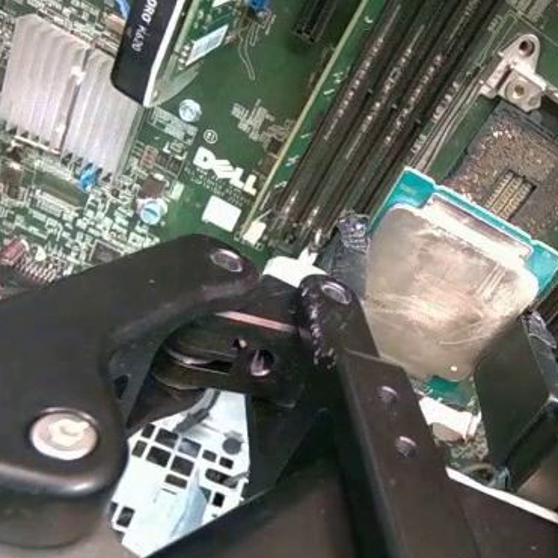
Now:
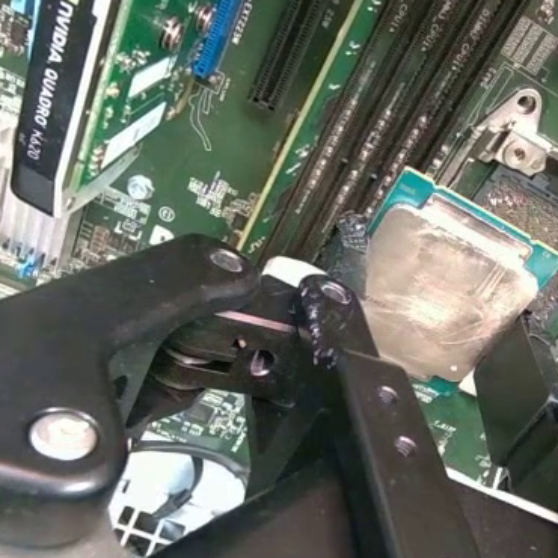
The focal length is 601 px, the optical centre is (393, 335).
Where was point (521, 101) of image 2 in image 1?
[522, 45]
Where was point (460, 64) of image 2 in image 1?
[472, 10]
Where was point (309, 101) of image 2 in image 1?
[347, 33]
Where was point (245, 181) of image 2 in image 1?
[282, 109]
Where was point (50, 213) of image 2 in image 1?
[141, 101]
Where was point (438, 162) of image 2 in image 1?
[449, 97]
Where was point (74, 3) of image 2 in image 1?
out of view
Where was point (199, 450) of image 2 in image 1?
hidden
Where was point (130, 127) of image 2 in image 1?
[206, 36]
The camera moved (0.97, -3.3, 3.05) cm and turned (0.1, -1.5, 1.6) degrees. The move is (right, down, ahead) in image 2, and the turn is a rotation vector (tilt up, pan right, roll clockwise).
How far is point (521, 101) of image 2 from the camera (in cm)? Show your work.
In image 1: (522, 45)
Lens distortion: small
Without the rotation = (522, 45) rotated by (-0.1, 1.5, -1.6) degrees = (530, 41)
Shift in y = 41 − 101 = -60 px
Pixels from centre = 41 − 335 = -294 px
Depth = (focal length × move down − pixels from centre × move ahead) ÷ shift = (601 × (-3.3) − (-294) × 3.05) ÷ (-60) = (-1983.3 − (-896.7)) ÷ (-60) = -1086.6 ÷ (-60) = 18.1 cm
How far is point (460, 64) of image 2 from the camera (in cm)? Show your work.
In image 1: (472, 10)
Lens distortion: small
Without the rotation = (472, 10) rotated by (-0.1, 1.5, -1.6) degrees = (479, 8)
Shift in y = 8 − 64 = -56 px
Pixels from centre = 8 − 335 = -327 px
Depth = (focal length × move down − pixels from centre × move ahead) ÷ shift = (601 × (-3.3) − (-327) × 3.05) ÷ (-56) = (-1983.3 − (-997.35)) ÷ (-56) = -985.95 ÷ (-56) = 17.6 cm
